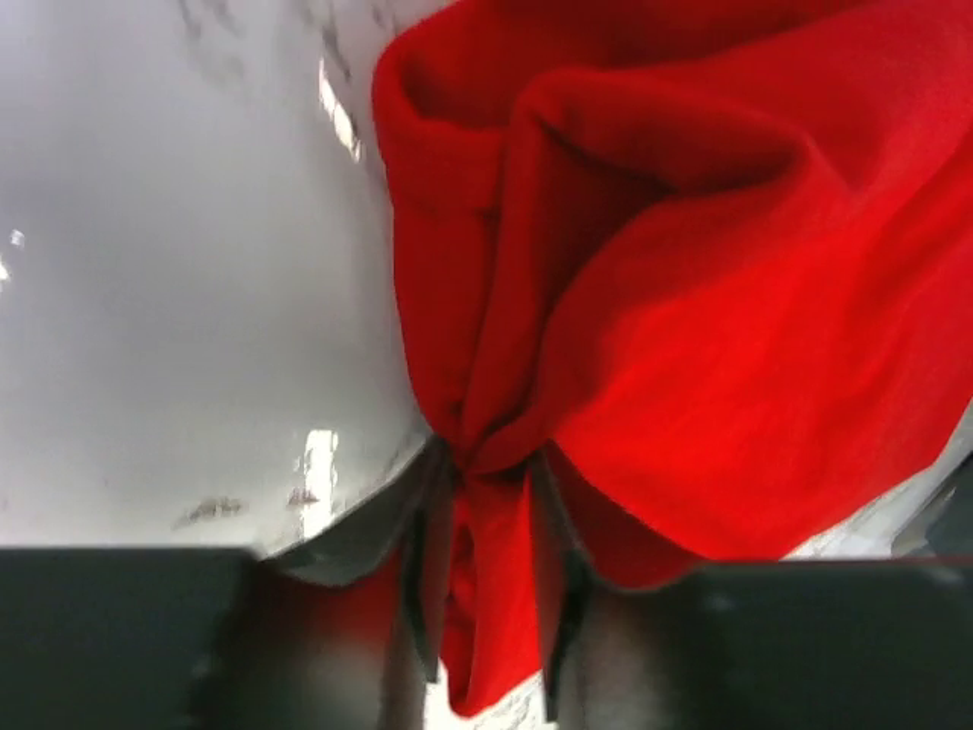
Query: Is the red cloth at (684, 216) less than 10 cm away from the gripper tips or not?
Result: Yes.
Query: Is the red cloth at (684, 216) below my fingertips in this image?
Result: No.
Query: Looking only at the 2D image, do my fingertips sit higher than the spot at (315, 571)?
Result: Yes.
